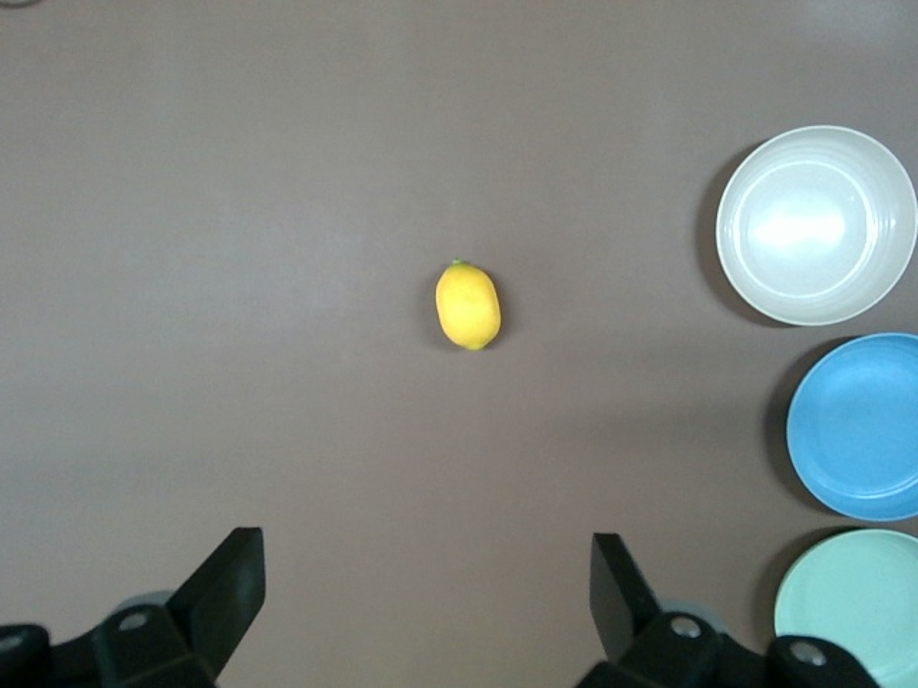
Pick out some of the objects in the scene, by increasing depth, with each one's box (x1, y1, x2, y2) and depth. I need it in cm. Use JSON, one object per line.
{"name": "yellow lemon", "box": [436, 261, 501, 350], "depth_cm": 53.7}
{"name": "white plate", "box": [717, 126, 918, 325], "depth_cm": 56.9}
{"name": "blue plate", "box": [787, 333, 918, 522], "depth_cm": 58.5}
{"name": "mint green plate", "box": [775, 529, 918, 688], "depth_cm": 59.8}

